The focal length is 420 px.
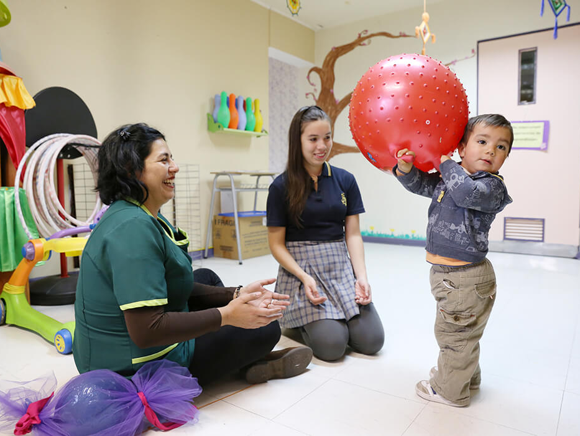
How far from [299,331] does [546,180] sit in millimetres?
3471

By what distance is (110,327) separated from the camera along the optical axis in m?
1.12

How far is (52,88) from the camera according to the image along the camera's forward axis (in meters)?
2.62

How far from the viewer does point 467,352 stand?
133 centimetres

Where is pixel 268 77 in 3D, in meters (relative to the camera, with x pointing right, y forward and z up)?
(-0.26, 4.97, 1.67)

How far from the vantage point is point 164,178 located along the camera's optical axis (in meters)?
1.18

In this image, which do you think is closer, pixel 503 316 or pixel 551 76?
pixel 503 316

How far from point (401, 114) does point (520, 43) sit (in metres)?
3.93

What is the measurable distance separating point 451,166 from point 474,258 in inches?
11.5

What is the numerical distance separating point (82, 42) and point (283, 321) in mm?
2635

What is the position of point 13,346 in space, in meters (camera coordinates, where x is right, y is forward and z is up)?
(-1.25, 1.86, -0.58)

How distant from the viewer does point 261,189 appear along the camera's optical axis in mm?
3942

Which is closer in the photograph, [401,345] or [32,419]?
[32,419]

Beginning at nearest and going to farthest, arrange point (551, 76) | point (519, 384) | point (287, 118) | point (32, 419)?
1. point (32, 419)
2. point (519, 384)
3. point (551, 76)
4. point (287, 118)

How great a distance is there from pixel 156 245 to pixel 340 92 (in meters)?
4.89

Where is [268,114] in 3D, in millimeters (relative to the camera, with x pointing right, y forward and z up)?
(-278, 5440, 1344)

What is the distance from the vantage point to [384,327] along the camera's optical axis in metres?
2.19

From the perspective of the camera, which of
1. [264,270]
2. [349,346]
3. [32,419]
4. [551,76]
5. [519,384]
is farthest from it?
[551,76]

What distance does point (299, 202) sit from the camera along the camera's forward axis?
1.84 meters

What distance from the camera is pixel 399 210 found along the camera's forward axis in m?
5.13

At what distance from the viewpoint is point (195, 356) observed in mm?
1326

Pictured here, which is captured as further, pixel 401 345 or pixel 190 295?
pixel 401 345

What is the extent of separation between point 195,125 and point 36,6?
1582 millimetres
